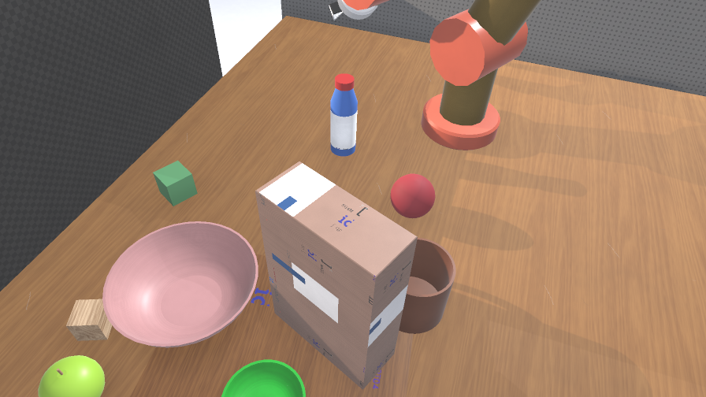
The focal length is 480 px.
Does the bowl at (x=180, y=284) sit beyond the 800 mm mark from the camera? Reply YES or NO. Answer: NO
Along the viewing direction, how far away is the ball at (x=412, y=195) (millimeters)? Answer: 679 mm
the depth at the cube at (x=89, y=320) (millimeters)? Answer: 550 mm
